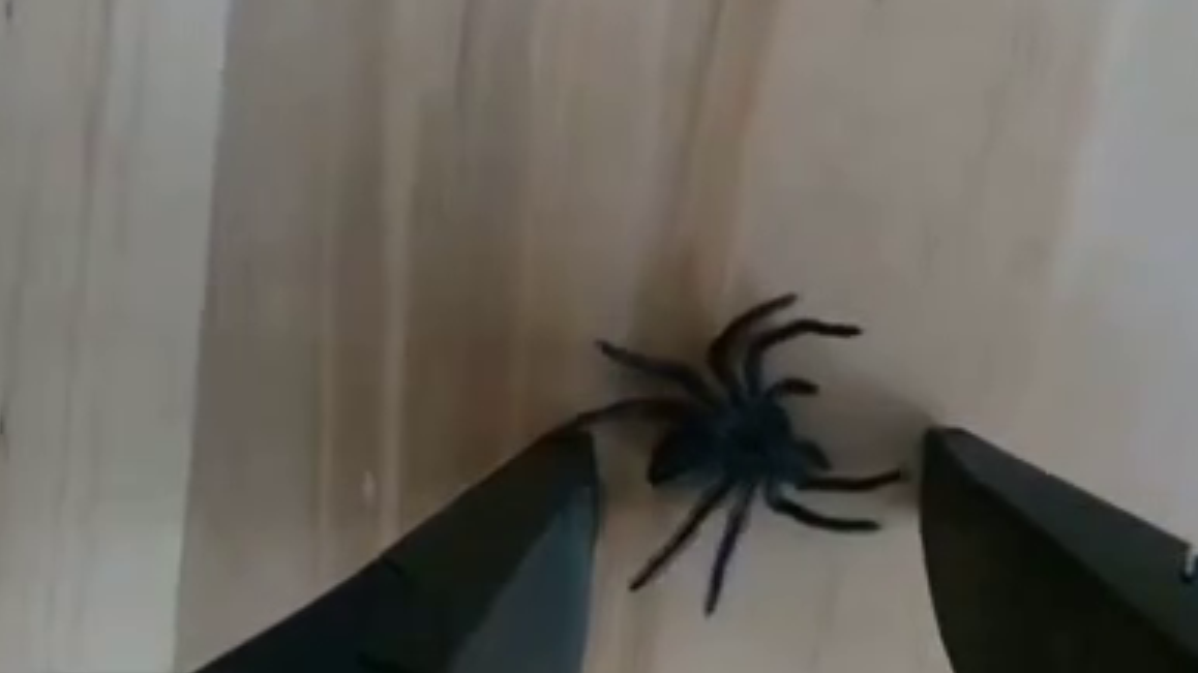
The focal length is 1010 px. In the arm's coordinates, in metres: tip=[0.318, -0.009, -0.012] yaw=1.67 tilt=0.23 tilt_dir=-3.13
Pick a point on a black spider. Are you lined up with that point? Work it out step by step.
Black spider: at (734, 438)
Where the gripper would land: (769, 467)
Gap right in the image ≈ -0.004 m
Gap up in the image ≈ 0.003 m
Image right, in the arm's axes = (cos(yaw), sin(yaw)) = (cos(1.67), sin(1.67)) = (-0.099, 0.995)
Image up, in the arm's axes = (-sin(yaw), cos(yaw)) = (-0.995, -0.099)
Move = gap right · image right + gap up · image up = -0.004 · (-0.099, 0.995) + 0.003 · (-0.995, -0.099) = (-0.003, -0.004) m
Target = tip + move = (0.318, -0.009) + (-0.003, -0.004) = (0.315, -0.013) m
Distance to move = √((-0.003)² + (-0.004)²) = 0.005 m
Lined up (within 0.02 m)? 0.005 < 0.02, so yes
